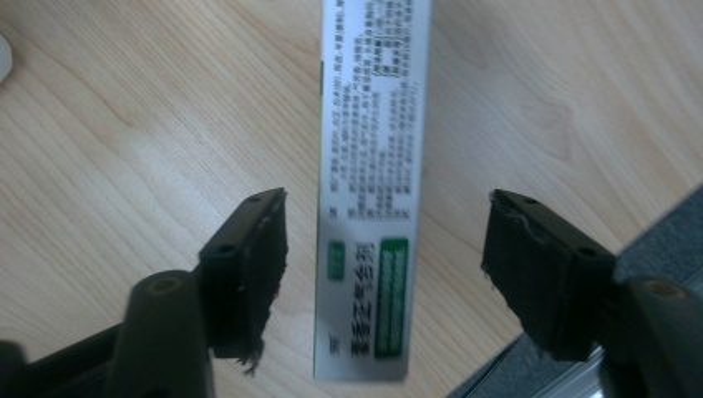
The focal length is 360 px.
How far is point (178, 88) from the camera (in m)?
0.177
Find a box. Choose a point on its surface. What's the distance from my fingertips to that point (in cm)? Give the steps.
Where the fingertips would meet: pixel (379, 219), depth ≈ 11.2 cm
Box: pixel (372, 191), depth ≈ 9.6 cm
Ahead = object depth − fingertip depth = 9.6 − 11.2 = -1.6 cm
Right of the fingertips ≈ -0.3 cm
Down from the fingertips ≈ -0.8 cm
Distance = √(ahead² + right² + down²) = √((-1.6)² + (-0.3)² + (-0.8)²) = 1.8 cm
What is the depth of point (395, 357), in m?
0.104
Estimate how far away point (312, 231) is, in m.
0.191
